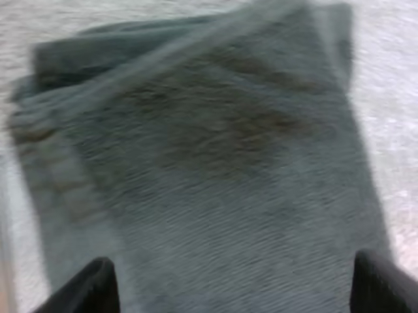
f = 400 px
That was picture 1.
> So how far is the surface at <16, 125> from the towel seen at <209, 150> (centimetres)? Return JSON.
{"result_cm": 8.3}
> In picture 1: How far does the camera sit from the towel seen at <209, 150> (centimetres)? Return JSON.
{"result_cm": 17.8}
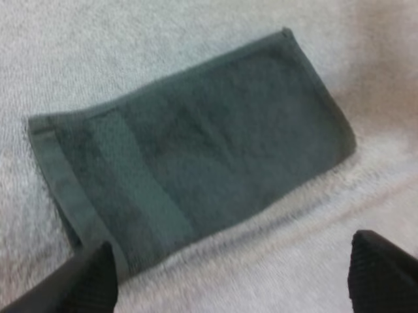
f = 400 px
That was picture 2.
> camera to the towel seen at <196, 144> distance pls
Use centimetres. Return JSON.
{"result_cm": 35.1}
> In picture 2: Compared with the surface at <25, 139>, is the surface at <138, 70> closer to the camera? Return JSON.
{"result": false}
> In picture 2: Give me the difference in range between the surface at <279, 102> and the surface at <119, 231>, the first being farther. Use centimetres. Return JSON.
{"result_cm": 9.3}
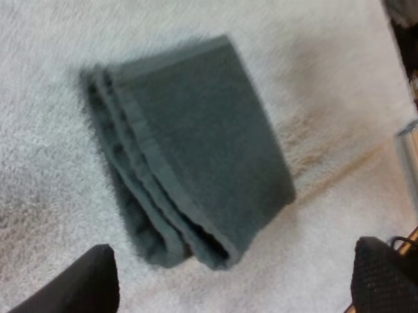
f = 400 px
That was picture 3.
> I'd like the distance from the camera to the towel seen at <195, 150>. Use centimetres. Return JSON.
{"result_cm": 30.7}
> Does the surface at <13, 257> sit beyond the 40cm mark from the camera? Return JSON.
{"result": false}
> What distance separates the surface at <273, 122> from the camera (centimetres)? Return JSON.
{"result_cm": 38.1}
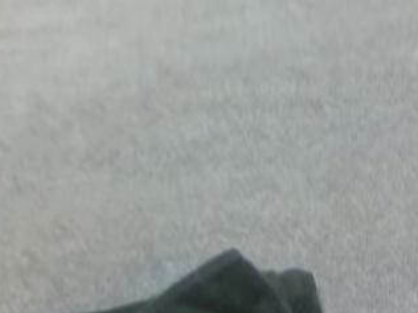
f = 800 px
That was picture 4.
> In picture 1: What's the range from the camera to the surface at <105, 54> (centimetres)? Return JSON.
{"result_cm": 17.6}
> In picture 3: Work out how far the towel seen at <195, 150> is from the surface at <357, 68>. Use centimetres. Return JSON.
{"result_cm": 28.9}
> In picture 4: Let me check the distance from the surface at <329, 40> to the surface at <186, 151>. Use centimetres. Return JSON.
{"result_cm": 13.4}
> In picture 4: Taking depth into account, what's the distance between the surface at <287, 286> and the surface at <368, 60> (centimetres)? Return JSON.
{"result_cm": 18.9}
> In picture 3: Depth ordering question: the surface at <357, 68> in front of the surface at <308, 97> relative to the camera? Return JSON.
{"result": false}
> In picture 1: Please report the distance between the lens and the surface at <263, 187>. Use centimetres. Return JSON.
{"result_cm": 18.1}
